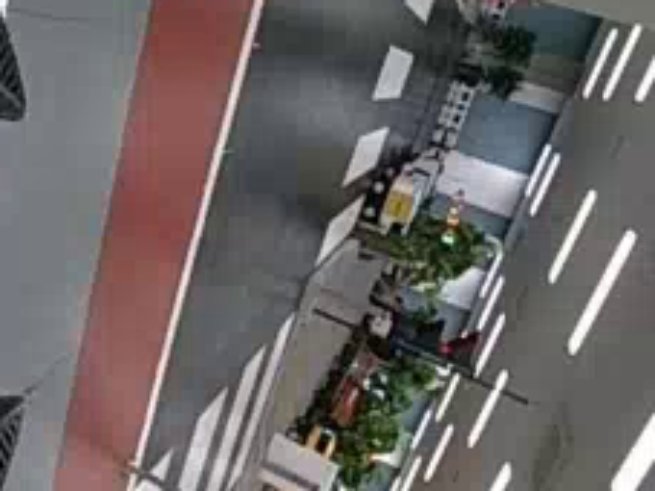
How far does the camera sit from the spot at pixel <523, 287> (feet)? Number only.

33.7

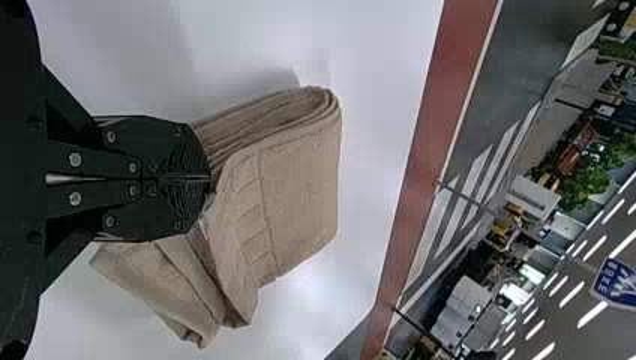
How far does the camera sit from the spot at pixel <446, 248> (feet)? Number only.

20.2

